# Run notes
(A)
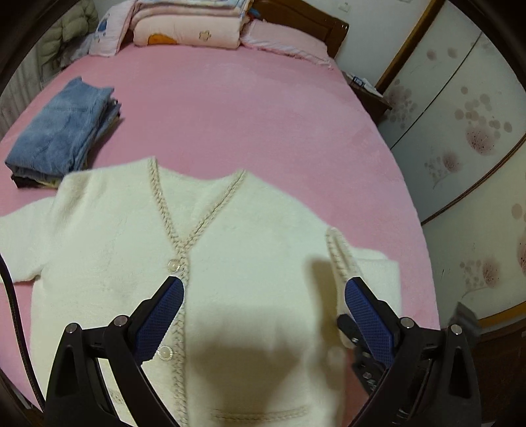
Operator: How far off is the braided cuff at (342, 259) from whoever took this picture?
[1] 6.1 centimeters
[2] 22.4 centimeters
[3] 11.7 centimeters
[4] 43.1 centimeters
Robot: 2
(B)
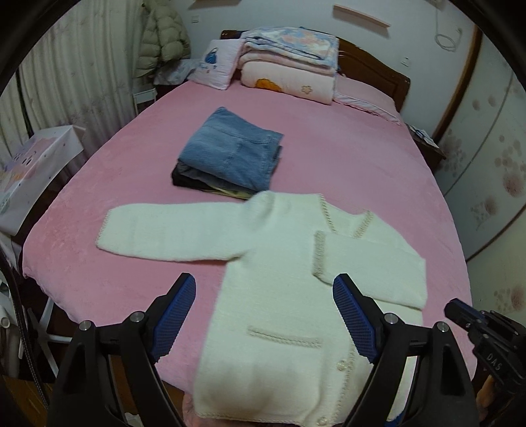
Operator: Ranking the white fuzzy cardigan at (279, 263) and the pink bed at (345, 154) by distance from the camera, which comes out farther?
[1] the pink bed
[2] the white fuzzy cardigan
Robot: 1
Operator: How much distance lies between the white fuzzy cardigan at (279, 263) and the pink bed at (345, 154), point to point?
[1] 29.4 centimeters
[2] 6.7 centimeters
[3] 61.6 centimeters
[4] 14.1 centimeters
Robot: 3
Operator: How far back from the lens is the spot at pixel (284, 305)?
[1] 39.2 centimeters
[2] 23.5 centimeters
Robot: 1
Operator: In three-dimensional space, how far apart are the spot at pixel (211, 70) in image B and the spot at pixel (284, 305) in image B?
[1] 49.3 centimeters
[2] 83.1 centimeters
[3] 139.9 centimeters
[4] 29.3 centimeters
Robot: 3
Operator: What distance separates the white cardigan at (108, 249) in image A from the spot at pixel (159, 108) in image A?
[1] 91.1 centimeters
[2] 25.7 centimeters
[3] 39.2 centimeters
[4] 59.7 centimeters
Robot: 3
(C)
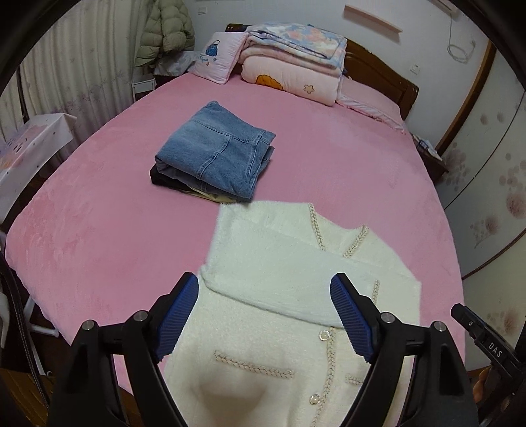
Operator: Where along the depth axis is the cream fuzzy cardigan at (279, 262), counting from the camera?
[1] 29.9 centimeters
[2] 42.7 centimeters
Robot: 2
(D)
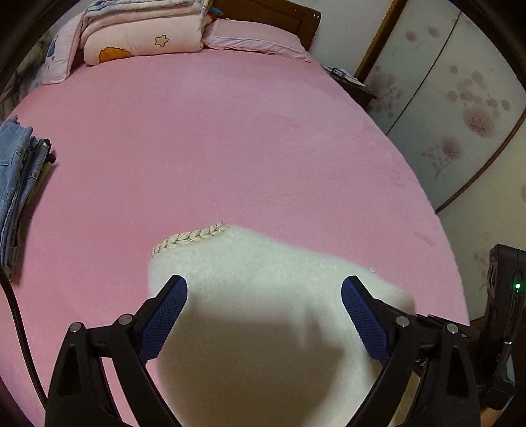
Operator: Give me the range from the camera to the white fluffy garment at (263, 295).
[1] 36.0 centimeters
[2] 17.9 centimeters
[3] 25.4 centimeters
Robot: 2
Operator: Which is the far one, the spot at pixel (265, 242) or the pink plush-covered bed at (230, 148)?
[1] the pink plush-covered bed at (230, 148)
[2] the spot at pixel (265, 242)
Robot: 1
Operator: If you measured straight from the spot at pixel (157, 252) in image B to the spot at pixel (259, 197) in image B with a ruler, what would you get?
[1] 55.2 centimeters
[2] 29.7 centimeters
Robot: 2
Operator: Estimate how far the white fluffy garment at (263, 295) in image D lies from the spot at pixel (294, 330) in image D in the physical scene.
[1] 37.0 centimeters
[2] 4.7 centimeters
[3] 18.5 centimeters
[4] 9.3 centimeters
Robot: 2
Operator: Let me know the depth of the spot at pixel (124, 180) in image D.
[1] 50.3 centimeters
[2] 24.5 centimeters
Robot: 2
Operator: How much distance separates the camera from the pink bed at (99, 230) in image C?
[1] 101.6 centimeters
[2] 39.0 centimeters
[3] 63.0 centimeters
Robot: 2
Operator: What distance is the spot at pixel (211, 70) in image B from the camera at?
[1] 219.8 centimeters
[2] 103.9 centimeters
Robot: 2
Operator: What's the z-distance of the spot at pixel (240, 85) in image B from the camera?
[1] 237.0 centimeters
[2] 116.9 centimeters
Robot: 2
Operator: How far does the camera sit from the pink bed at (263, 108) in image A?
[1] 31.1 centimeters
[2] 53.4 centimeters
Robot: 2
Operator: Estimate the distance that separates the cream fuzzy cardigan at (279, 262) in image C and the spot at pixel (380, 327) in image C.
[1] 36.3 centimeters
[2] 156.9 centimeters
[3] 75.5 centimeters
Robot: 1
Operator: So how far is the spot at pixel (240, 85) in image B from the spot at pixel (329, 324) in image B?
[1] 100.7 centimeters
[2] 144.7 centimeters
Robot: 2
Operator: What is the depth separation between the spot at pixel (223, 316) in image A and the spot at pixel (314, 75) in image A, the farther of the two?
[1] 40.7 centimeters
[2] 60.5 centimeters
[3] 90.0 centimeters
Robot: 2
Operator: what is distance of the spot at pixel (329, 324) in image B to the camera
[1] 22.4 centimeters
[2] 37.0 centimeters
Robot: 2
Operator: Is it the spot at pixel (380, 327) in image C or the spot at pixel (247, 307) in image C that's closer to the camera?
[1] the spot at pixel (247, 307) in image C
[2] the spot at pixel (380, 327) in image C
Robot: 2
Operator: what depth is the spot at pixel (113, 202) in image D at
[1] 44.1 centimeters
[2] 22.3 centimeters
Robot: 2
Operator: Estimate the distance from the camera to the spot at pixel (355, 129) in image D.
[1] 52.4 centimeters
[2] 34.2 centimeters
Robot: 1
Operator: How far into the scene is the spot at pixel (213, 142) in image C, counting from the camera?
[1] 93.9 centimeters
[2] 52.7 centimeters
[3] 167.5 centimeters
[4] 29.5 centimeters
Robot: 2
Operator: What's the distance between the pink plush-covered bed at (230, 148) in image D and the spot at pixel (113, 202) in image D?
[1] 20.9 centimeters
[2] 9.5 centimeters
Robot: 1
